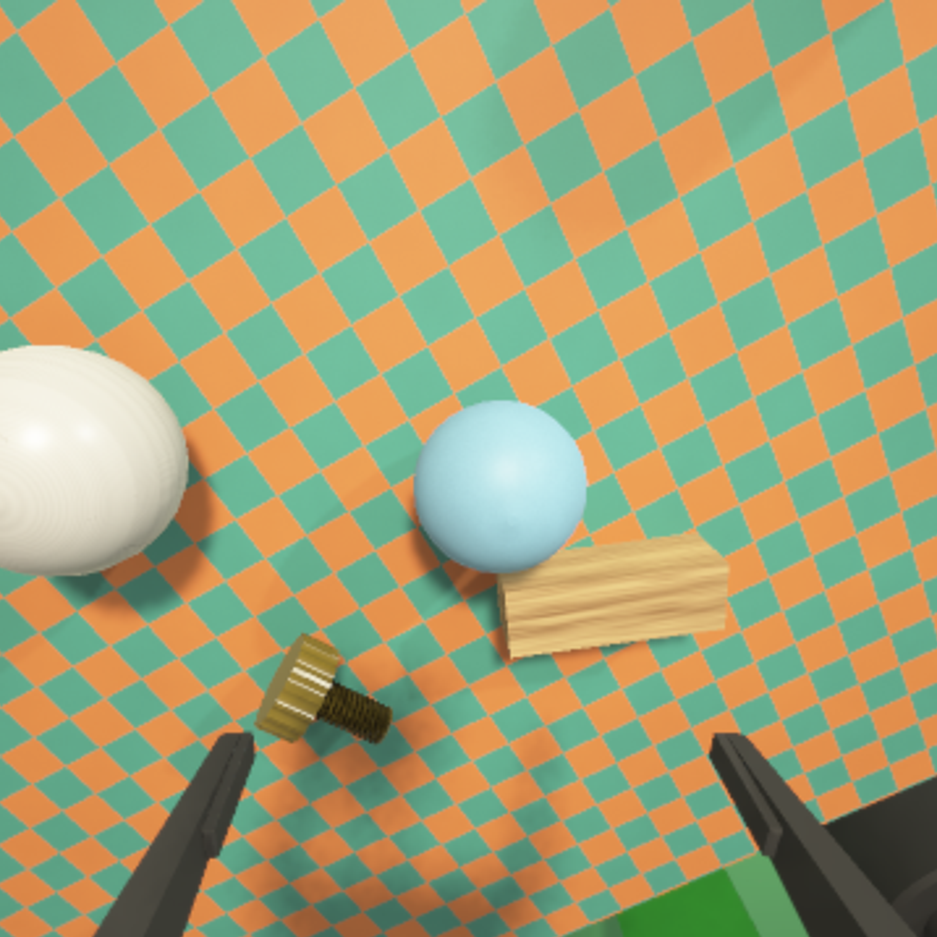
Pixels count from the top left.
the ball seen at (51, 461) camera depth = 151 millimetres
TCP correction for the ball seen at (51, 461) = left: 106 millimetres; up: 42 millimetres
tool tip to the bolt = 115 millimetres
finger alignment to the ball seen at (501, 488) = right: 9 millimetres; up: 29 millimetres
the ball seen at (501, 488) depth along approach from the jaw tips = 67 millimetres
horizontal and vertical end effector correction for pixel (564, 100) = right: 30 millimetres; up: 135 millimetres
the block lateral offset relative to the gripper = right: 54 millimetres
